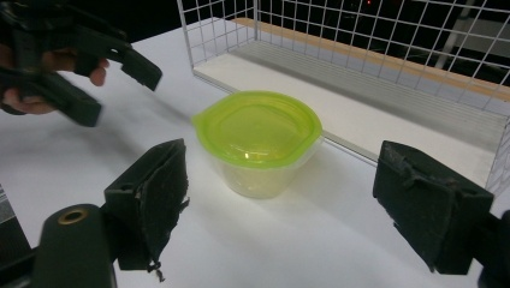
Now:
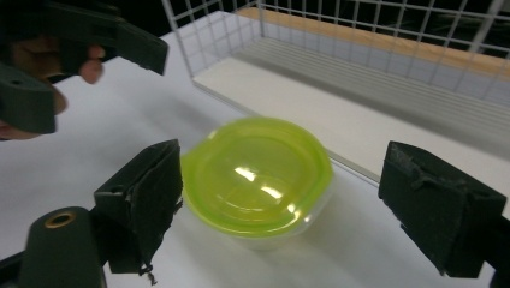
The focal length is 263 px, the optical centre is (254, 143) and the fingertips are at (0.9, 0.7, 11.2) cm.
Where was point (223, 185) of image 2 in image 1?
[230, 136]
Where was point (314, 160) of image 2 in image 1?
[307, 122]
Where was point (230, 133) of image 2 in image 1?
[237, 101]
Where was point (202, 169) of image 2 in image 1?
[213, 126]
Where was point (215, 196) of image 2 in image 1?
[226, 143]
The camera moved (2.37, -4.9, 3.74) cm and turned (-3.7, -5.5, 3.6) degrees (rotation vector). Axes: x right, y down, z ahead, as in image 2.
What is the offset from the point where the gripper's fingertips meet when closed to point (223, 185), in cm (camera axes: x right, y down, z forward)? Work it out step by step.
Match in image 1: (230, 136)
Lens distortion: small
Without the rotation = (230, 136) rotated by (3.7, 5.5, -3.6) degrees = (254, 120)
Shift in y = 120 − 185 = -65 px
Pixels from centre = 120 − 143 = -23 px
Depth = (focal length × move down − pixels from centre × move ahead) / shift = (263 × (-4.9) − (-23) × 3.74) / (-65) = (-1288.7 − (-86.02)) / (-65) = -1202.68 / (-65) = 18.5 cm
Right of the camera = (x − centre x) × depth / focal length = (223 − 254) × 18.5 / 263 = -2.2 cm
Down from the camera = (y − centre y) × depth / focal length = (185 − 143) × 18.5 / 263 = 3.0 cm
From the fingertips = (right, down, depth) − fingertips = (-2.2, 3.0, 18.5) − (0.9, 0.7, 11.2) = (-3.1, 2.3, 7.3) cm
Between the fingers? no
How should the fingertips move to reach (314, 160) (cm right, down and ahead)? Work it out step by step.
Match in image 1: (307, 122)
Lens distortion: small
Without the rotation = (307, 122) rotated by (3.7, 5.5, -3.6) degrees = (332, 100)
Shift in y = 100 − 160 = -60 px
Pixels from centre = 100 − 143 = -43 px
Depth = (focal length × move down − pixels from centre × move ahead) / shift = (263 × (-4.9) − (-43) × 3.74) / (-60) = (-1288.7 − (-160.82)) / (-60) = -1127.88 / (-60) = 18.8 cm
Right of the camera = (x − centre x) × depth / focal length = (314 − 254) × 18.8 / 263 = 4.3 cm
Down from the camera = (y − centre y) × depth / focal length = (160 − 143) × 18.8 / 263 = 1.2 cm
From the fingertips = (right, down, depth) − fingertips = (4.3, 1.2, 18.8) − (0.9, 0.7, 11.2) = (3.4, 0.5, 7.6) cm
Between the fingers? no
